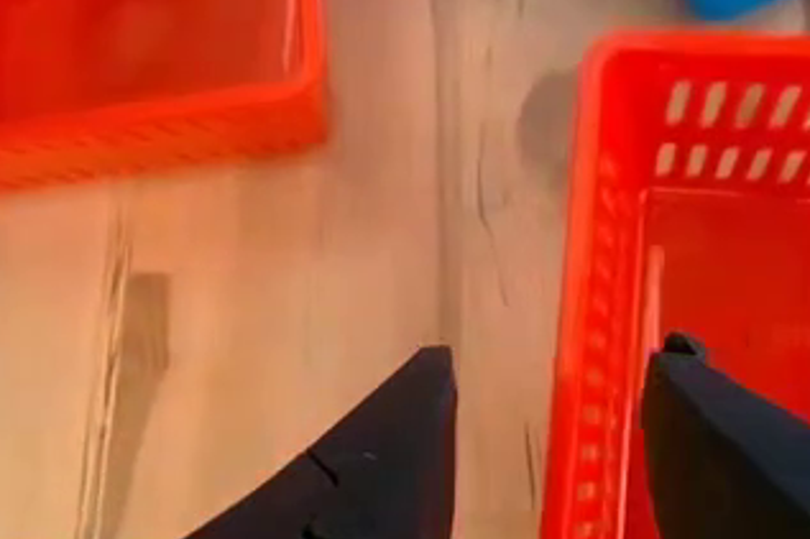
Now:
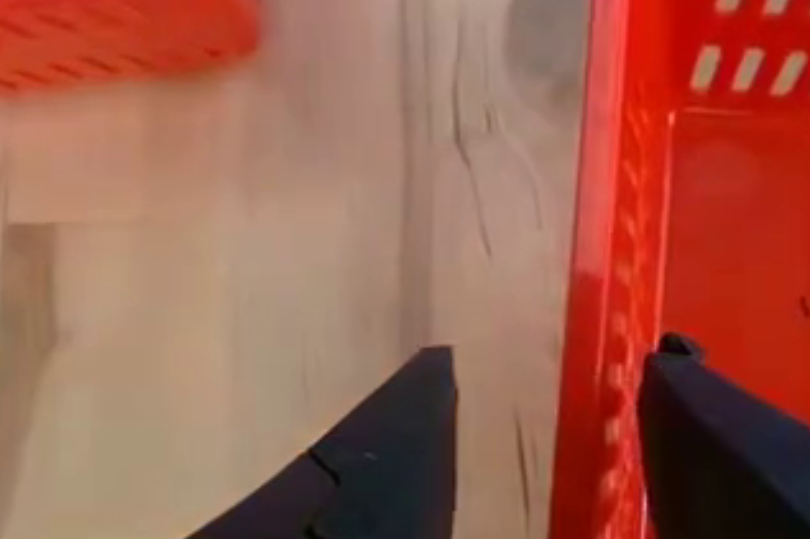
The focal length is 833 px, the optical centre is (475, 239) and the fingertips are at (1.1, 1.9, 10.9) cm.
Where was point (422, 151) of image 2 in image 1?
[453, 219]
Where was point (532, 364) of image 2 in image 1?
[536, 382]
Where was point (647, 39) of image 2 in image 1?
[616, 142]
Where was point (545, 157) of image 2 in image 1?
[547, 222]
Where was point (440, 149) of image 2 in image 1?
[467, 217]
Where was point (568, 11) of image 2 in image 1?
[564, 115]
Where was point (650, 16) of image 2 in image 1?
[618, 126]
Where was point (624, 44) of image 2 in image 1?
[598, 147]
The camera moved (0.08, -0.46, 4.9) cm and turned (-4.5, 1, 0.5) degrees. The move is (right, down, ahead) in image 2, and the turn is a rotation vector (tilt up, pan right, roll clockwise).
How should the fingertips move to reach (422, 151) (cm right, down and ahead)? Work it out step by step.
In image 1: (453, 219)
Lens distortion: small
Corrected for the turn = (453, 219) rotated by (4.5, -1, -0.5) degrees = (438, 154)
Parallax in x = 438 - 422 = 16 px
Pixels from centre = 438 - 475 = -37 px
Depth = (focal length * move right - pixels from centre * move ahead) / parallax = (833 * 0.08 - (-37) * 4.9) / 16 = (66.64 - (-181.3)) / 16 = 247.94 / 16 = 15.5 cm
Right of the camera = (x - centre x) * depth / focal length = (422 - 475) * 15.5 / 833 = -1.0 cm
Down from the camera = (y - centre y) * depth / focal length = (151 - 239) * 15.5 / 833 = -1.6 cm
From the fingertips = (right, down, depth) - fingertips = (-1.0, -1.6, 15.5) - (1.1, 1.9, 10.9) = (-2.1, -3.5, 4.6) cm
Would closing now pinch that exact spot? no
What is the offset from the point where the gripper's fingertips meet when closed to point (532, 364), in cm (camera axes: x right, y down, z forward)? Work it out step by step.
In image 1: (536, 382)
Lens distortion: small
Corrected for the turn = (536, 382) rotated by (4.5, -1, -0.5) degrees = (522, 315)
Parallax in y = 315 - 364 = -49 px
Pixels from centre = 315 - 239 = 76 px
Depth = (focal length * move down - pixels from centre * move ahead) / parallax = (833 * (-0.46) - 76 * 4.9) / (-49) = (-383.18 - 372.4) / (-49) = -755.58 / (-49) = 15.4 cm
Right of the camera = (x - centre x) * depth / focal length = (532 - 475) * 15.4 / 833 = 1.1 cm
Down from the camera = (y - centre y) * depth / focal length = (364 - 239) * 15.4 / 833 = 2.3 cm
From the fingertips = (right, down, depth) - fingertips = (1.1, 2.3, 15.4) - (1.1, 1.9, 10.9) = (0.0, 0.4, 4.5) cm
Would closing now pinch that exact spot? no
